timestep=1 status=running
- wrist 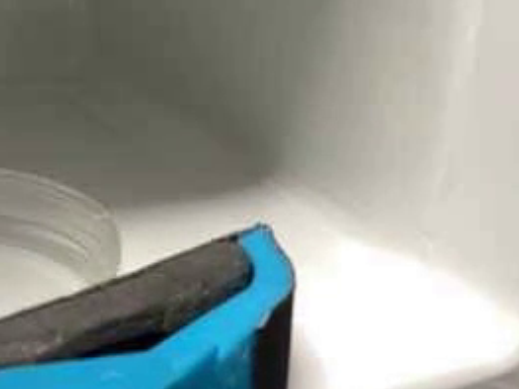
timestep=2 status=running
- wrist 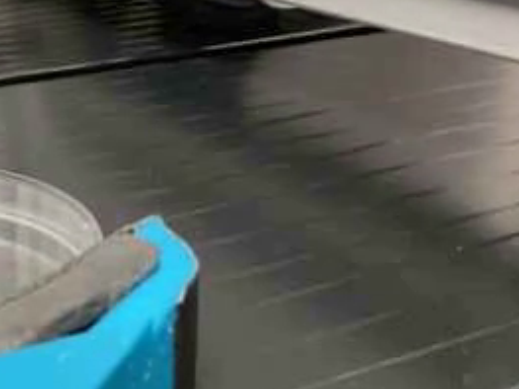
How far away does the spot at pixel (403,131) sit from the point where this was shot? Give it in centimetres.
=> 32.2 cm
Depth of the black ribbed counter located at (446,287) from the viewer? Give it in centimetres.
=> 22.7 cm
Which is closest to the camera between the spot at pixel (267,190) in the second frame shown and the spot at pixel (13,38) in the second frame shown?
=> the spot at pixel (267,190) in the second frame shown
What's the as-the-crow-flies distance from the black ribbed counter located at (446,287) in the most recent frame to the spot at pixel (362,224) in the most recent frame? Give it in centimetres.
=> 3.6 cm
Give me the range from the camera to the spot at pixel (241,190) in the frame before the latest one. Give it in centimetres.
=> 28.5 cm
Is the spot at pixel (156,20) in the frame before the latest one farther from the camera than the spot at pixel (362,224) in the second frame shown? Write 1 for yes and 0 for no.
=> 1
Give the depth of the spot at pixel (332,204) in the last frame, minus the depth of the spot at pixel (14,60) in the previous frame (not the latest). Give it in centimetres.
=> -14.3 cm
